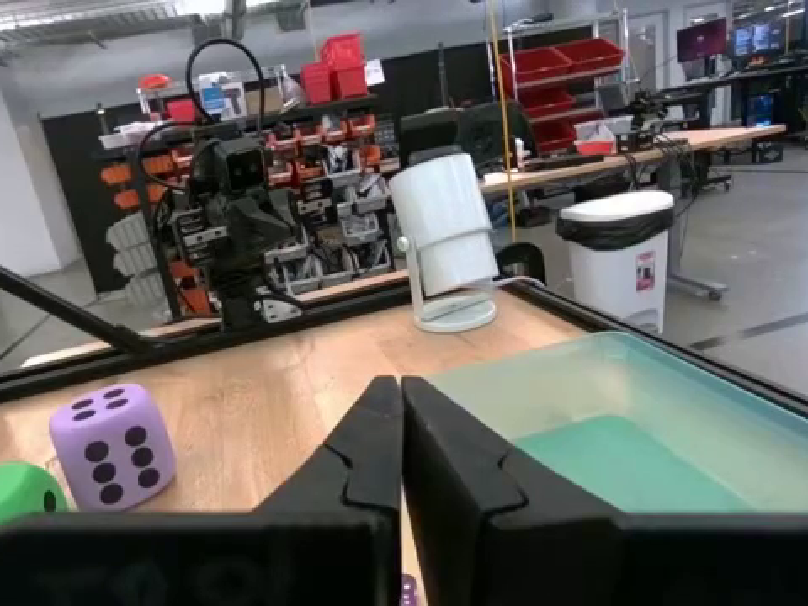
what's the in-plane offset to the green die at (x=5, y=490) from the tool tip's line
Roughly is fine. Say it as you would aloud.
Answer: Left two hundred twenty-two millimetres, then down one hundred seventy-two millimetres.
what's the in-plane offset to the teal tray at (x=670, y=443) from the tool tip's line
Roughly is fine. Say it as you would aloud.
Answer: Right two hundred twenty-three millimetres, then down one hundred seventy millimetres.
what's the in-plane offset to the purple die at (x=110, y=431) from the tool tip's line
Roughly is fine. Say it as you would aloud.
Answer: Left one hundred eighty-seven millimetres, then down one hundred seventy-nine millimetres.
